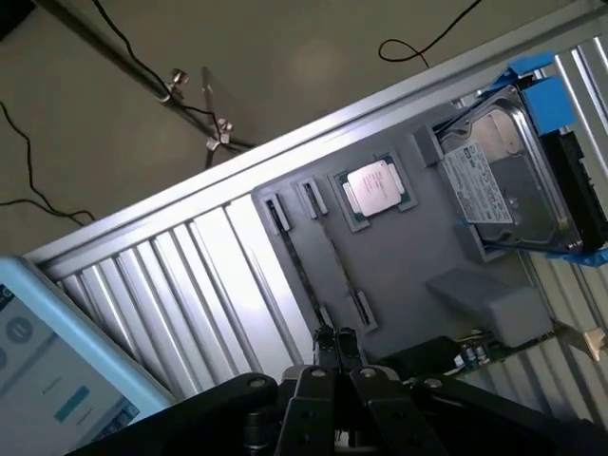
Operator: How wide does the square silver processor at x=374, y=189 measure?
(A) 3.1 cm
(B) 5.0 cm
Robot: B
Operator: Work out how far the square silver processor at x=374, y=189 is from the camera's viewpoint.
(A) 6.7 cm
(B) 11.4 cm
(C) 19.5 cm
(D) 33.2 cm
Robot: D
